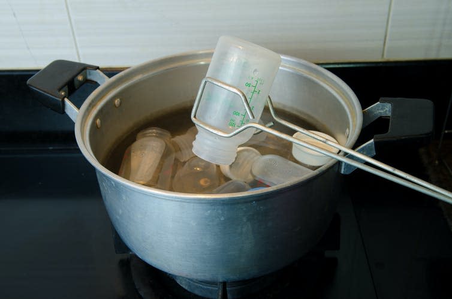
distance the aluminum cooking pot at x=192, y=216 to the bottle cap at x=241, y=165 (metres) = 0.140
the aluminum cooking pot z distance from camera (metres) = 0.556
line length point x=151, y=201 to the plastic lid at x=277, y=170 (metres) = 0.161
